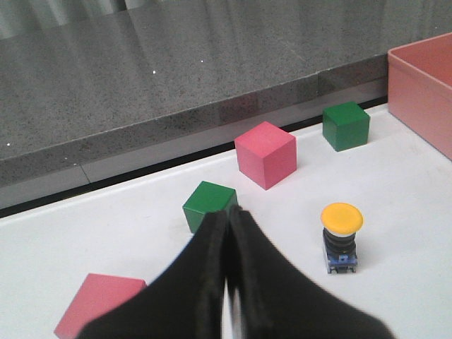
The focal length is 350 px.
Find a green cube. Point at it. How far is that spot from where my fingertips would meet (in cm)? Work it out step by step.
Where the fingertips would meet: pixel (225, 254), depth ≈ 11.6 cm
Green cube: pixel (208, 205), depth ≈ 40.7 cm
Forward = object depth - fingertip depth = 40.7 - 11.6 = 29.1 cm
Right of the fingertips ≈ -2.0 cm
Down from the fingertips ≈ 2.5 cm
Total distance = sqrt(forward^2 + right^2 + down^2) = sqrt(29.1^2 + (-2.0)^2 + 2.5^2) = 29.3 cm
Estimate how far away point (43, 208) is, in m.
0.511
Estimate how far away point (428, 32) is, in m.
0.600
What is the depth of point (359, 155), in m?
0.509
